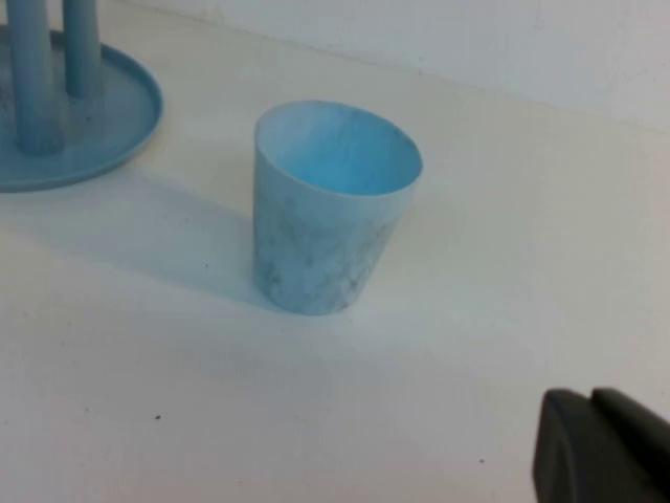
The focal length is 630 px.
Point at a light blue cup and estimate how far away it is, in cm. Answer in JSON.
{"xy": [330, 203], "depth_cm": 25.9}
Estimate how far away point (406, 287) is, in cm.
35.5
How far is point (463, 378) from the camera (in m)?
0.315
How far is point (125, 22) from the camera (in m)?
0.522
